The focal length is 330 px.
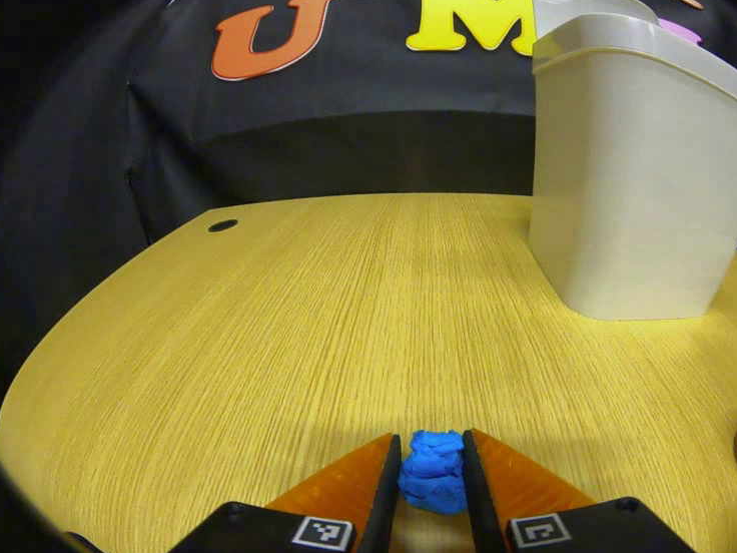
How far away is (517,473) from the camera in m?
0.084

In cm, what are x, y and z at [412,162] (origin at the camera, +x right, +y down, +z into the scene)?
(6.7, -22.6, 52.3)

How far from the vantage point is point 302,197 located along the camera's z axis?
600mm

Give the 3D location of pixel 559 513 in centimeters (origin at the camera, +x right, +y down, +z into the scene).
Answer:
(4.7, 7.2, 5.1)

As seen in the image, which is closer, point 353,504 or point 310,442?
point 353,504

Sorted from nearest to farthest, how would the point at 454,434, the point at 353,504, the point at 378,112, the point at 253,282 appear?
1. the point at 353,504
2. the point at 454,434
3. the point at 253,282
4. the point at 378,112

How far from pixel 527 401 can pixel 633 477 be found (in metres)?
0.076

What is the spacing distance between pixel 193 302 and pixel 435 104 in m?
0.487

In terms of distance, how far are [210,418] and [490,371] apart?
16.4 cm

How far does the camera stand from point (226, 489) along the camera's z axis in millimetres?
107

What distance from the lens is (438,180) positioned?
1.741ft

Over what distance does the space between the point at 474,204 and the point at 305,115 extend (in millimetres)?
360

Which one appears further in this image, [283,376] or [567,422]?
[283,376]

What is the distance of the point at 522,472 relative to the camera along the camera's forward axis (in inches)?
3.30

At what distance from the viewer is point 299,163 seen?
56.6 cm

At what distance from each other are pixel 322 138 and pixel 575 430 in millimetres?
590

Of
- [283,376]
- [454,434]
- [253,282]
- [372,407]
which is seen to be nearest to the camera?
[454,434]

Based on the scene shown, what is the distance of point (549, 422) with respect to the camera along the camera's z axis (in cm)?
12.3

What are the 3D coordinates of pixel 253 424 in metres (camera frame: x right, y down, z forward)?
(-0.064, 0.084, 0.145)

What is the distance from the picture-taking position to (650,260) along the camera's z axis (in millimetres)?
164

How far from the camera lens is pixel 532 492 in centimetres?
7.0

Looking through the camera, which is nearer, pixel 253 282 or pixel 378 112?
pixel 253 282

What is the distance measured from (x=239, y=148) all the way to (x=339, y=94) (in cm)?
22.9
